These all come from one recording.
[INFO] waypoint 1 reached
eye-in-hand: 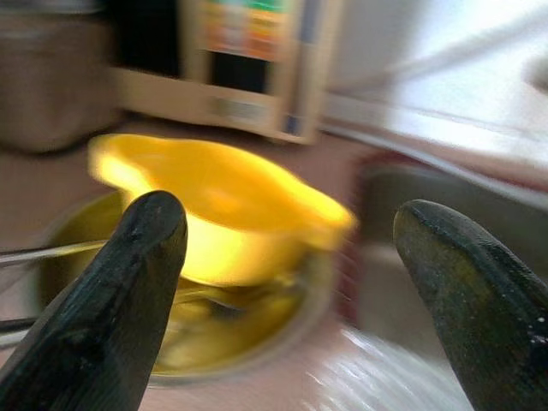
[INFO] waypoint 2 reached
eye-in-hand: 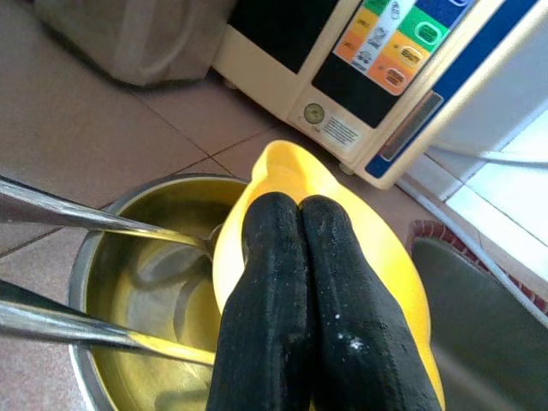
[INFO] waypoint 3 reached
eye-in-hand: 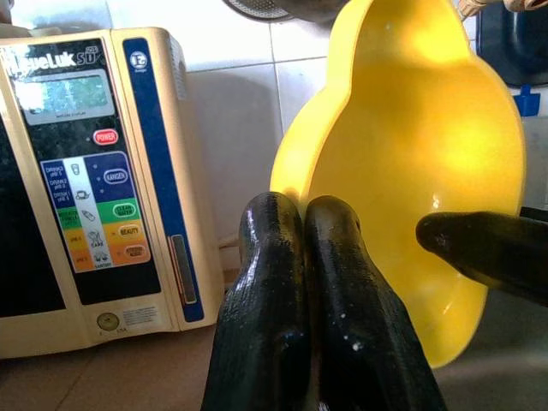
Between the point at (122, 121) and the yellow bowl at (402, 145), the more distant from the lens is the point at (122, 121).
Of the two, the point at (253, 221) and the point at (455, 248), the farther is the point at (455, 248).
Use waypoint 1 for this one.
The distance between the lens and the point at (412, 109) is 47.3 centimeters.
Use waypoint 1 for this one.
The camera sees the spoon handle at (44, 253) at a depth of 17.3 centimeters.
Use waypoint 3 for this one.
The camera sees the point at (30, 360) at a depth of 33.9 centimeters.
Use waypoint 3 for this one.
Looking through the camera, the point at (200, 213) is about 32.3 centimeters away.
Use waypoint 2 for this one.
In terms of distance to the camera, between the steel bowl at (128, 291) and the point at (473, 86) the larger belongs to the point at (473, 86).
